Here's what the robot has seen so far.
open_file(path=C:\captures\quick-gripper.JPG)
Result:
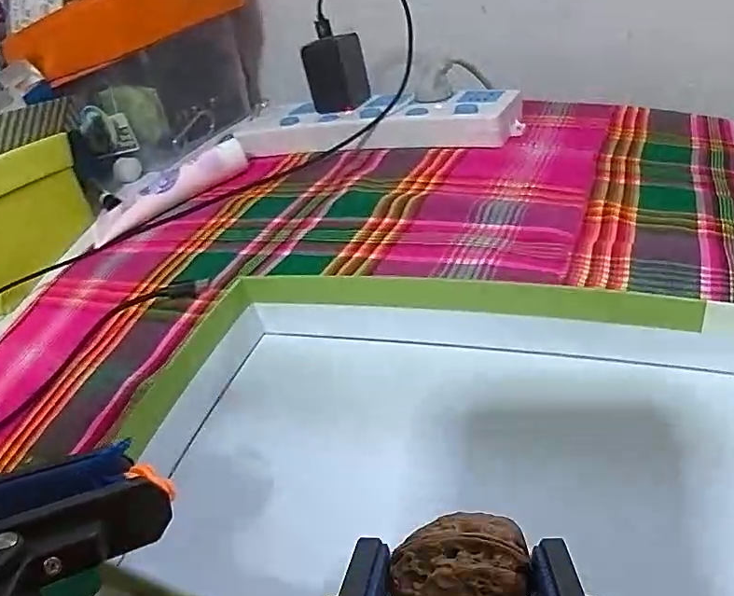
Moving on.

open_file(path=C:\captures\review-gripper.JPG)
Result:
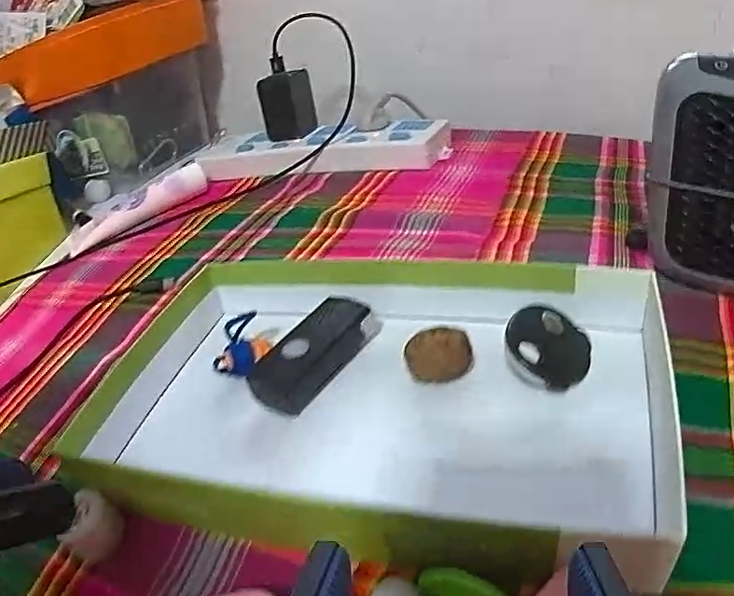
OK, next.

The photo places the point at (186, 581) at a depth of 7.5 in.
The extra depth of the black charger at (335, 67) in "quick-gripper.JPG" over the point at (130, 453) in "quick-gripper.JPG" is 10.2 in.
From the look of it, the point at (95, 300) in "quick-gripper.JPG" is 14.8 in from the camera.
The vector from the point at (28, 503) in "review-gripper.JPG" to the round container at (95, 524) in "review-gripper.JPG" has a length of 1.9 in.
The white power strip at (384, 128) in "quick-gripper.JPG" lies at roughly 17.8 in from the camera.
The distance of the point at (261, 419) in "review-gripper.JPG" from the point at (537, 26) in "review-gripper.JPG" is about 19.9 in.
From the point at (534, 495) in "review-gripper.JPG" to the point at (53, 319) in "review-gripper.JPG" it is 14.7 in.
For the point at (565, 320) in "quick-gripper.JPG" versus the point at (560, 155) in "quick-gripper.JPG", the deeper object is the point at (560, 155) in "quick-gripper.JPG".
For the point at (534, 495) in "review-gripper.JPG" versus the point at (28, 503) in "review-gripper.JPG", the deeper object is the point at (534, 495) in "review-gripper.JPG".
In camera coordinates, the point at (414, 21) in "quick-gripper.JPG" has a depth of 22.4 in.
